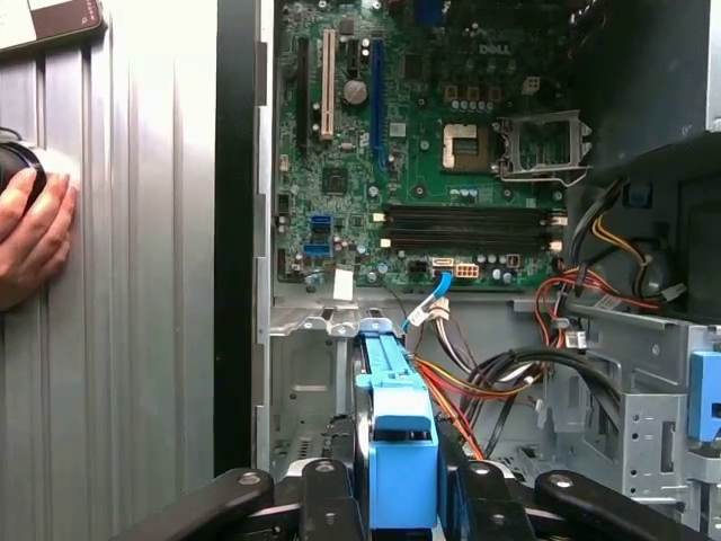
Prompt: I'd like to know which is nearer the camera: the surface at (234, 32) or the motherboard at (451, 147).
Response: The surface at (234, 32) is closer.

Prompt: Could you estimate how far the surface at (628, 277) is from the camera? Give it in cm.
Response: 38.9 centimeters from the camera.

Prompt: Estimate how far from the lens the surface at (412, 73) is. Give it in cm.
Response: 37.2 centimeters or so.

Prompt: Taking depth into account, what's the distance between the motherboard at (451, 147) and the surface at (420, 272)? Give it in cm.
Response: They're about 10.9 centimeters apart.

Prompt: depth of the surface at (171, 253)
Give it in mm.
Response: I'd estimate 392 millimeters.

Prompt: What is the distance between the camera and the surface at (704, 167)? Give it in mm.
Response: It's about 323 millimeters away.

